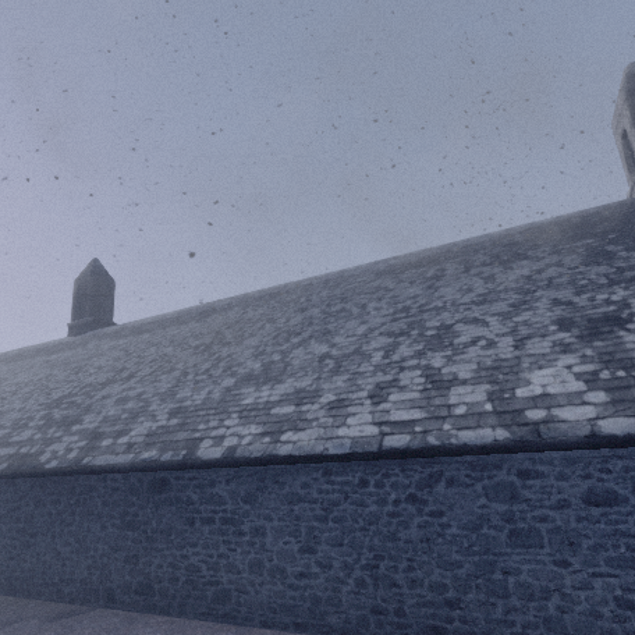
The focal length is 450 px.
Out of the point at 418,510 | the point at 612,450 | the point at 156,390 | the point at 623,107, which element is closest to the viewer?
the point at 612,450

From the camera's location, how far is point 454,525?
679 centimetres

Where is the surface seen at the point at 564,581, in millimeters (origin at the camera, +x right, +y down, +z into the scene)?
(3314, 3581, 6117)

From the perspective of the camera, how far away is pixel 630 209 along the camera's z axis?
1230 cm

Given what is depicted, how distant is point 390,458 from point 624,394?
354cm

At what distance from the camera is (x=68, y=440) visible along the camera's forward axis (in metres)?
11.3

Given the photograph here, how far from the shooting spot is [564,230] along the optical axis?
1257 centimetres

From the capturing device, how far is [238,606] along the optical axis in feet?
25.5

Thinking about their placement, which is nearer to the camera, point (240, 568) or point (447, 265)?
point (240, 568)

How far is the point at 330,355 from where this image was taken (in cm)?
1065

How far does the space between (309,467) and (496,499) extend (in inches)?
120

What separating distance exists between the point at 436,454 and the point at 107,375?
12.0m

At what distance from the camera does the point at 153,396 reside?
11.9 meters

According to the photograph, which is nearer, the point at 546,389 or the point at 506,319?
the point at 546,389

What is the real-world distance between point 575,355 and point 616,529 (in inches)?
112

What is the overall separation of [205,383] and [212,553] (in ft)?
14.5

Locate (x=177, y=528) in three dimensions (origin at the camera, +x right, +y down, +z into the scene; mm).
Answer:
(-2837, 4266, 8669)

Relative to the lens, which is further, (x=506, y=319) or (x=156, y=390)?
(x=156, y=390)

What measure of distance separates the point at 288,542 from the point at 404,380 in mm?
3666

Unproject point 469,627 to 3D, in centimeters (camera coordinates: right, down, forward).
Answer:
(216, 446, 638)

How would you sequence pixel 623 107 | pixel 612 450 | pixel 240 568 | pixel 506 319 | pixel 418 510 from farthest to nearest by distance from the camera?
pixel 623 107, pixel 506 319, pixel 240 568, pixel 418 510, pixel 612 450

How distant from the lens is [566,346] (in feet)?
26.8

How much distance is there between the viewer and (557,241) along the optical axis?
39.5 ft
